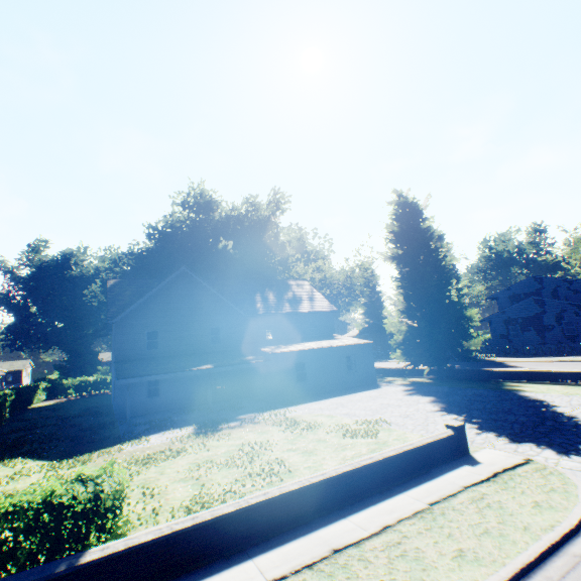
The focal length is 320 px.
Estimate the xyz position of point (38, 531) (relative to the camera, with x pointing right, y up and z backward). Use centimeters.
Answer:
(-437, -417, -557)

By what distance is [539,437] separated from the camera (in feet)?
37.2

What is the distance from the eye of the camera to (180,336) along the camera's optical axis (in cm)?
2592

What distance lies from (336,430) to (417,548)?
8.57 metres

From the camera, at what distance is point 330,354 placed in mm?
26781

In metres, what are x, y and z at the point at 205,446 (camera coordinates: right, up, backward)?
(-3.65, -6.61, -13.78)

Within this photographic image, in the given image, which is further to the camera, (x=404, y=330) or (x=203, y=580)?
(x=404, y=330)

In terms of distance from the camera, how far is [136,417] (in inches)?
889

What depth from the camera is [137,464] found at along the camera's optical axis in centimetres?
1227

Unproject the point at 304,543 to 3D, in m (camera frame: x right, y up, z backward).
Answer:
(0.25, -4.95, -6.48)

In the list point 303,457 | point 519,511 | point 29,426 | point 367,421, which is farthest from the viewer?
point 29,426

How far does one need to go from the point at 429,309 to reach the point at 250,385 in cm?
1549

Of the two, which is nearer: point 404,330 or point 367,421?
point 367,421

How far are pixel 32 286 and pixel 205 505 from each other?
66563 mm

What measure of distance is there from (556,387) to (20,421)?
37763 millimetres

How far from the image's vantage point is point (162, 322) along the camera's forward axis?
25.5m

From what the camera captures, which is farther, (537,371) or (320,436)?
(537,371)

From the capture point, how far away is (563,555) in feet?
18.9

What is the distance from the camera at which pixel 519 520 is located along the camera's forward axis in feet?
21.7

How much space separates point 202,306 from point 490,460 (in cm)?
2239

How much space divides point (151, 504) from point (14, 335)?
223ft

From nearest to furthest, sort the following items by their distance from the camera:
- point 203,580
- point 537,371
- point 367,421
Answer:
point 203,580
point 367,421
point 537,371

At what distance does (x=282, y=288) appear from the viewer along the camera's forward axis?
116 ft
